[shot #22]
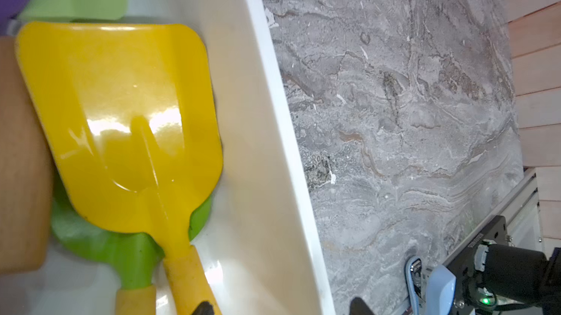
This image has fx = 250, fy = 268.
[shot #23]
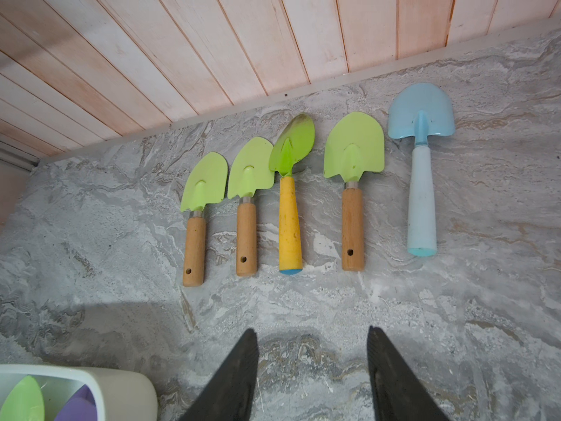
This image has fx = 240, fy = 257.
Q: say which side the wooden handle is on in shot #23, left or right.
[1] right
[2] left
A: [2] left
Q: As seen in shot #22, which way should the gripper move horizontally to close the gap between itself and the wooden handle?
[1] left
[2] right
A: [1] left
